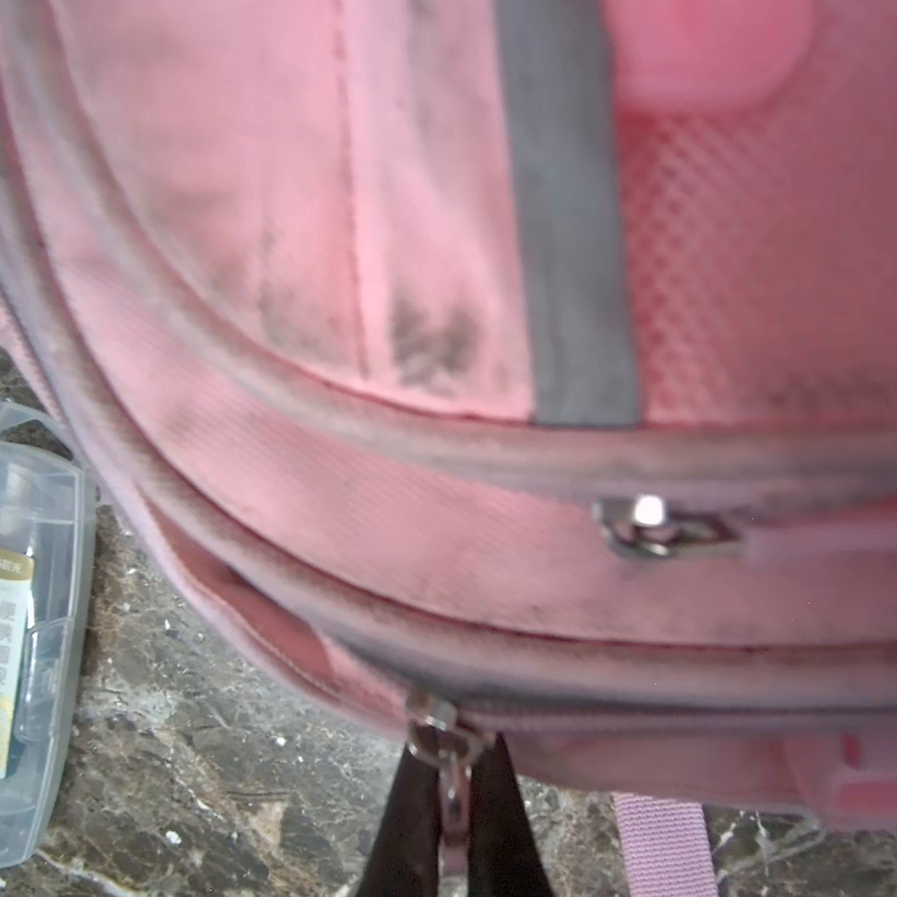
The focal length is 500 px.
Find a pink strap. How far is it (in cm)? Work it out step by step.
Pixel: (660, 827)
Opposite edges: (623, 853), (707, 838)
Apparent span = √((707 - 623)² + (853 - 838)²) = 85 px
Real span ≈ 2.6 cm
Depth = focal length · real span / apparent span = 500 · 2.6 / 85 = 15.3 cm
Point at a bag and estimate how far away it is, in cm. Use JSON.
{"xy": [416, 282], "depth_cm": 5.4}
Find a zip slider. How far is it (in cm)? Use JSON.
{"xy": [446, 742], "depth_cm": 8.4}
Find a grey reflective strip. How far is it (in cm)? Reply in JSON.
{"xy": [551, 32], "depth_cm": 4.8}
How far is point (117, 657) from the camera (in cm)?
17.4
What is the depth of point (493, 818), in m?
0.069
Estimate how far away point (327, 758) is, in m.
0.167
